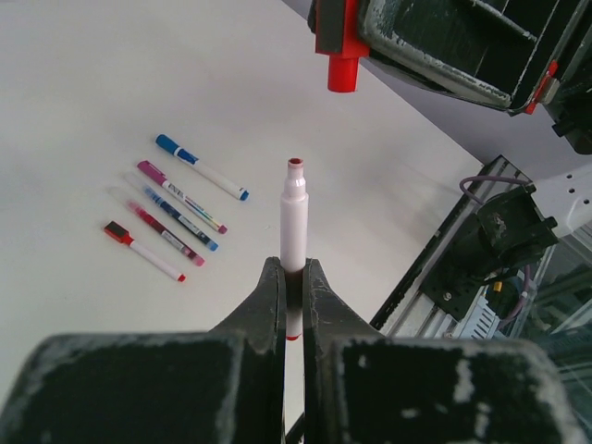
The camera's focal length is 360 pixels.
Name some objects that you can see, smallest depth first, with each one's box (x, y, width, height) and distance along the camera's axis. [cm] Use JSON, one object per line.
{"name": "pink pen", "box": [109, 188, 95, 78], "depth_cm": 42.9}
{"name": "blue pen", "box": [124, 172, 94, 80], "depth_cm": 44.4}
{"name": "pink pen", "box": [137, 160, 91, 74], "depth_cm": 45.1}
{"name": "blue pen", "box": [155, 134, 94, 67], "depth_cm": 47.7}

